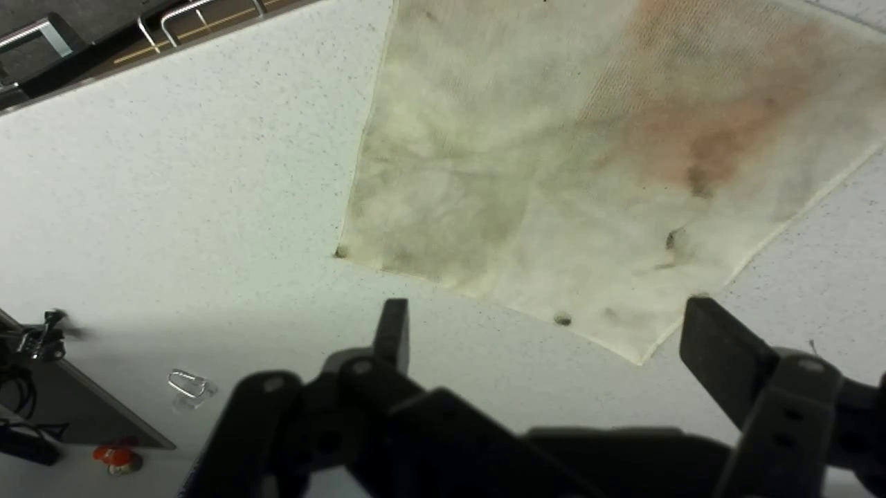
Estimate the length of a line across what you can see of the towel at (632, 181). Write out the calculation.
Actual span ≈ 32.3 cm
Endpoints: (352, 181), (841, 181)
Span in pixels = 841 - 352 = 489 px
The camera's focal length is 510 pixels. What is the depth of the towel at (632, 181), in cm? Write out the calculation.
Depth = focal length × actual span / span in pixels = 510 × 32.3 / 489 = 33.7 cm
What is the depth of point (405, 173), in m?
0.377
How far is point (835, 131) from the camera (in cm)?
29.2
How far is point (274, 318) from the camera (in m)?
0.541
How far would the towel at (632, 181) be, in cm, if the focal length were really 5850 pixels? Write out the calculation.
Depth = focal length × actual span / span in pixels = 5850 × 32.3 / 489 = 386.4 cm
